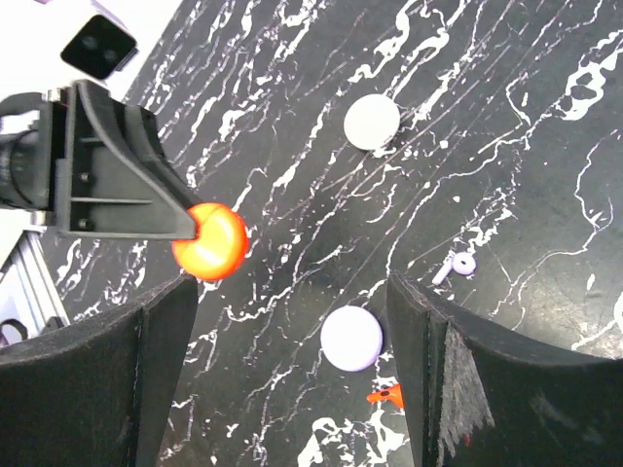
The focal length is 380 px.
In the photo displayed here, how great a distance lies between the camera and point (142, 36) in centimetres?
60.3

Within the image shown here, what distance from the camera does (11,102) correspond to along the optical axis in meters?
0.254

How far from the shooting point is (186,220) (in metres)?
0.235

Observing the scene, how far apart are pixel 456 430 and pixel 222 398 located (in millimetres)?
324

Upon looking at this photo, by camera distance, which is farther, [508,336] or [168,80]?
[168,80]

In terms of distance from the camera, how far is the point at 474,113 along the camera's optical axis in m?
0.303

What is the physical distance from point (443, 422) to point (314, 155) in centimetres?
31.3

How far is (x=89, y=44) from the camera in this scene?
0.256 m

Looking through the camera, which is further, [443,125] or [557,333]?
[443,125]

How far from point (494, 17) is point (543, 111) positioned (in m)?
0.100

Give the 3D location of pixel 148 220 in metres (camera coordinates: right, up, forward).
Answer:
(-0.103, 0.010, 0.239)

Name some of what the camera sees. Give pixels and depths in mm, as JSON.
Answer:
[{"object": "round red charging case", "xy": [208, 240], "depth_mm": 236}, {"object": "white round case", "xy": [372, 122], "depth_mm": 333}, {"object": "purple round case", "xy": [350, 338], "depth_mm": 288}, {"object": "purple earbud", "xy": [458, 266], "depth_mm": 272}, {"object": "red earbud", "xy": [387, 394], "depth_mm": 275}]

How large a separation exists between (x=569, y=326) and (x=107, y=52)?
0.359 m

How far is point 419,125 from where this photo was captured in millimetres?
326

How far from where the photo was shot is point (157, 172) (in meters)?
0.273

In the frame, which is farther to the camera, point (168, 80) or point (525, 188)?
point (168, 80)

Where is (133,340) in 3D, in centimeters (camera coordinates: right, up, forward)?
(-4.3, -2.5, 9.2)

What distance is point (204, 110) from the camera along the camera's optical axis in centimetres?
48.7
